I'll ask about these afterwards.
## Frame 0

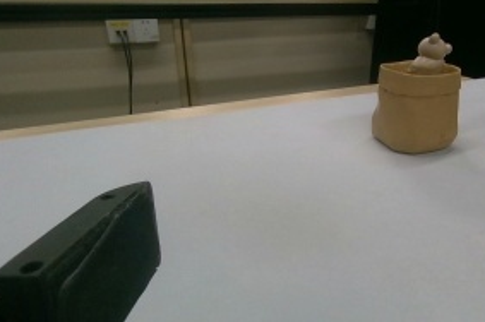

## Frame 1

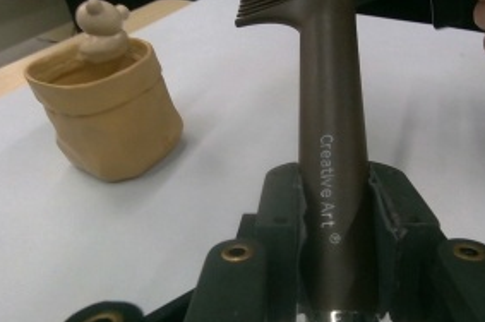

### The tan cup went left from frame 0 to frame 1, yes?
yes

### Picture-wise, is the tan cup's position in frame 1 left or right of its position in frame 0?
left

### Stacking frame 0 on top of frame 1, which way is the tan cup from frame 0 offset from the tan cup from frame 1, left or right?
right

